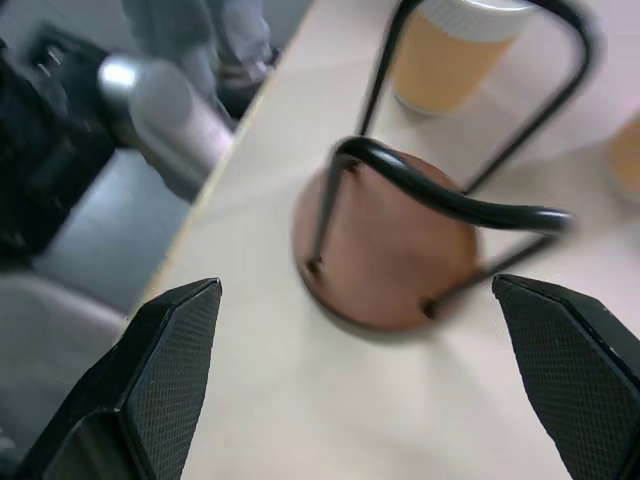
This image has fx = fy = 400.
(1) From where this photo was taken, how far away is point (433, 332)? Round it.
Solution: 8 in
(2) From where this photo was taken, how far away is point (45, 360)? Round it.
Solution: 13 in
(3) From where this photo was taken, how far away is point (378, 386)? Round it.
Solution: 8 in
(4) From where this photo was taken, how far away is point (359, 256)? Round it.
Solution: 8 in
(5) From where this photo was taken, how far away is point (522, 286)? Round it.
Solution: 4 in
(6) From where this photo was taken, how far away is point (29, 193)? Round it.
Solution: 12 in
